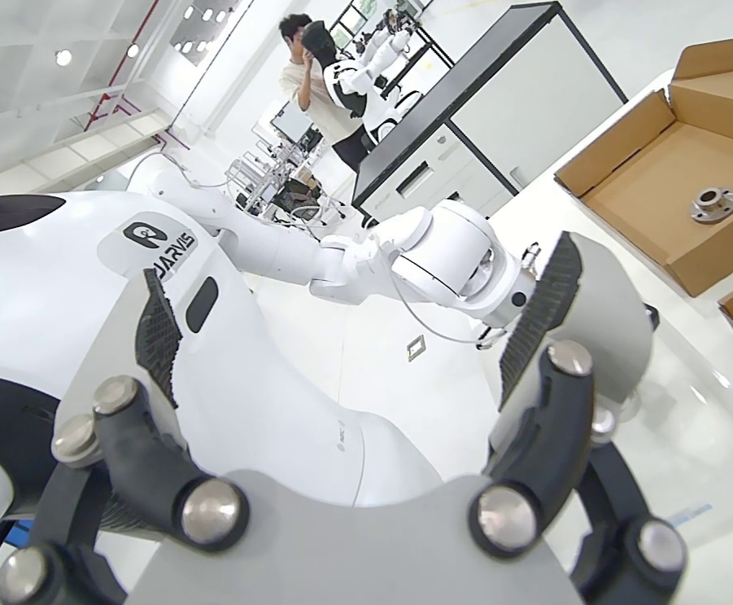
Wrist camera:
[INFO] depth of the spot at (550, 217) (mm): 735
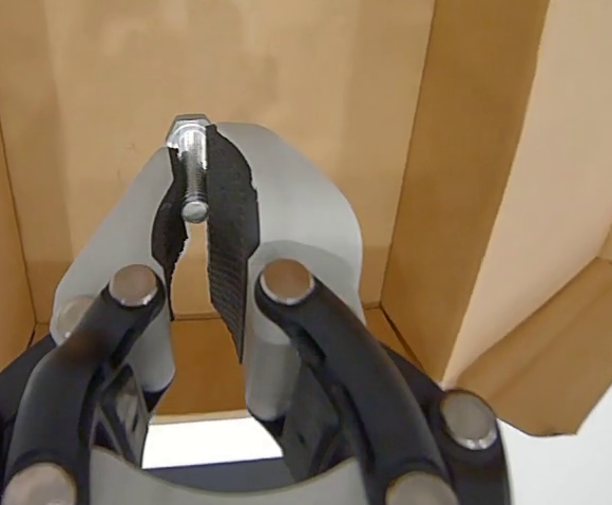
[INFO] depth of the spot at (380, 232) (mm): 298
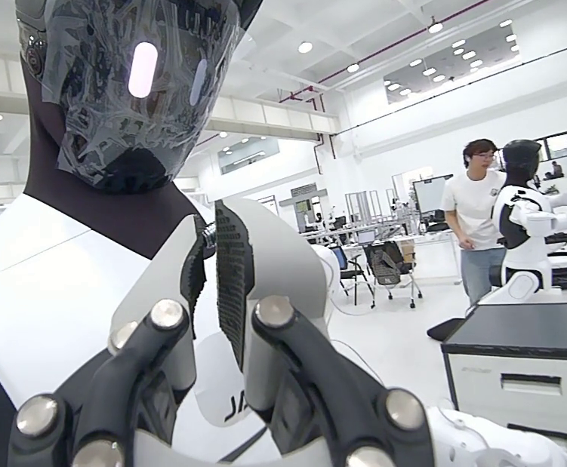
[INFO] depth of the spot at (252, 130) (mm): 5979
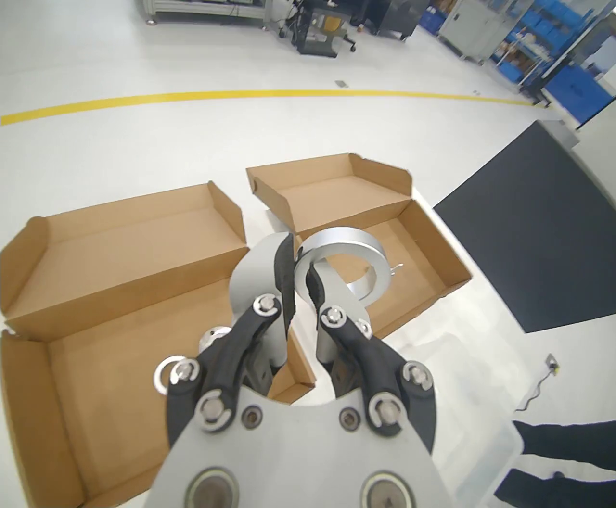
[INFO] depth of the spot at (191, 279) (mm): 350
